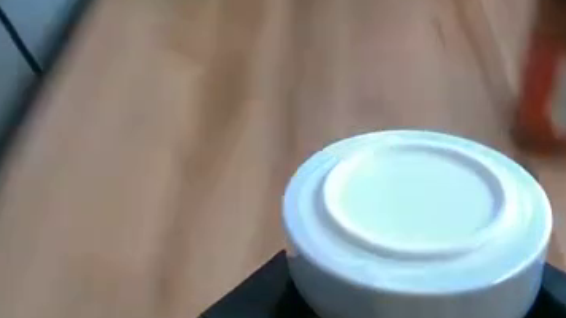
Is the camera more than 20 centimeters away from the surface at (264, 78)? yes
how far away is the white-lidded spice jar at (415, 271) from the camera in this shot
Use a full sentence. The depth at the white-lidded spice jar at (415, 271) is 6.8 centimeters.
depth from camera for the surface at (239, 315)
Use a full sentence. In camera coordinates, the surface at (239, 315) has a depth of 7.6 centimeters.
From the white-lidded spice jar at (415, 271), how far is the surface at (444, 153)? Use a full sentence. The real-world distance between the white-lidded spice jar at (415, 271) and the surface at (444, 153) is approximately 2.6 centimeters.
